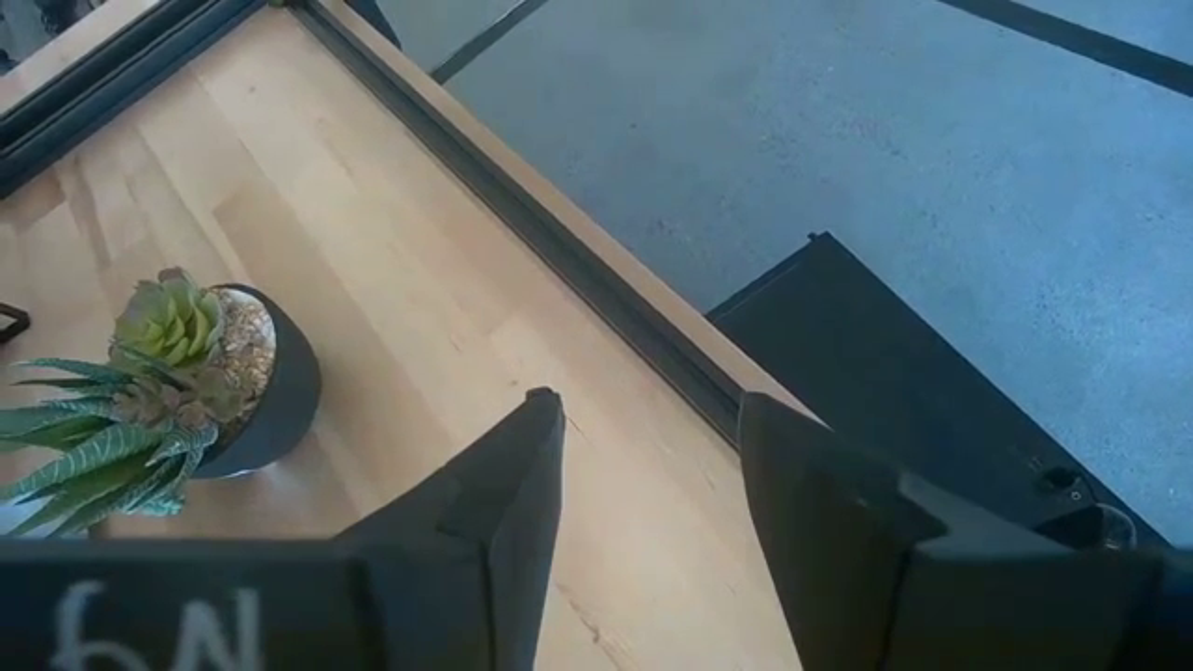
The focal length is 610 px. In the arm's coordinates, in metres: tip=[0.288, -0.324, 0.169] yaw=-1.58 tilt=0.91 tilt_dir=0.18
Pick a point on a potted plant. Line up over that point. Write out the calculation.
Potted plant: pixel (192, 409)
Spot straight below the gripper: (719, 577)
Offset right in the picture ~ -0.215 m
Offset up in the picture ~ 0.065 m
Picture right, in the arm's axes = (cos(yaw), sin(yaw)) = (cos(-1.58), sin(-1.58)) = (-0.009, -1.000)
Picture up, in the arm's axes = (-sin(yaw), cos(yaw)) = (1.000, -0.009)
Move = offset right * picture right + offset up * picture up = -0.215 * (-0.009, -1.000) + 0.065 * (1.000, -0.009) = (0.067, 0.214) m
Goal = tip + move = (0.288, -0.324) + (0.067, 0.214) = (0.355, -0.110) m
Distance to move = sqrt(0.067**2 + 0.214**2) = 0.224 m
Lined up already (within 0.02 m)? 0.224 >= 0.02, so no
